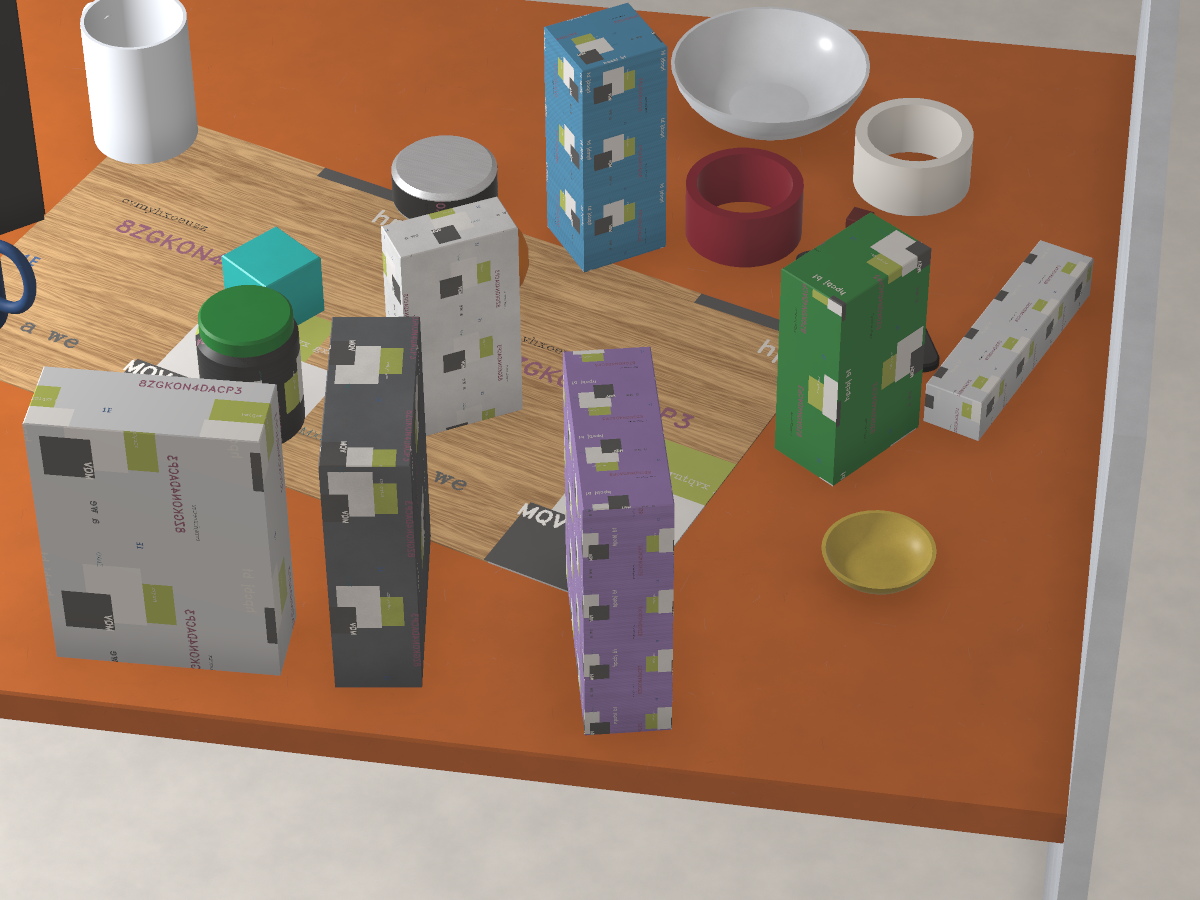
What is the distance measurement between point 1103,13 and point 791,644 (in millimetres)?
2121

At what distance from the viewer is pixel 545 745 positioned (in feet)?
8.022

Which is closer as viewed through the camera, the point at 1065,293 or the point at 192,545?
the point at 192,545

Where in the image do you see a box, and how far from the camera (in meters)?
[606,136], 2.747 meters

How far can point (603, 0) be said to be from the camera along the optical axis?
14.735 feet

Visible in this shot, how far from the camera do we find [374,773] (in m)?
3.507

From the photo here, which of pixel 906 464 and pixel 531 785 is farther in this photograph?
pixel 531 785

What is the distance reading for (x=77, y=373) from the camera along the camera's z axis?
7.885ft

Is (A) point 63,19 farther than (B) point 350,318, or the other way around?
(A) point 63,19

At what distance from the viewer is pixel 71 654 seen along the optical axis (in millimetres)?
2507

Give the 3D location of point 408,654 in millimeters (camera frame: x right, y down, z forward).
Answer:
(-131, 140, 2462)

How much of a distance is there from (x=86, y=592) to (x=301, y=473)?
24.3cm

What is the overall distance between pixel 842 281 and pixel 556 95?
1.097 feet

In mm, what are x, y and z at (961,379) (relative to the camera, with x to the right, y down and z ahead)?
(269, -52, 2671)

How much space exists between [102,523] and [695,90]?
0.779 meters

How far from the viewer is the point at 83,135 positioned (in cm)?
296.5

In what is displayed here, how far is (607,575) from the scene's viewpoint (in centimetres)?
235.0

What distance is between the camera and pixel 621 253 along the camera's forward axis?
2.830 meters
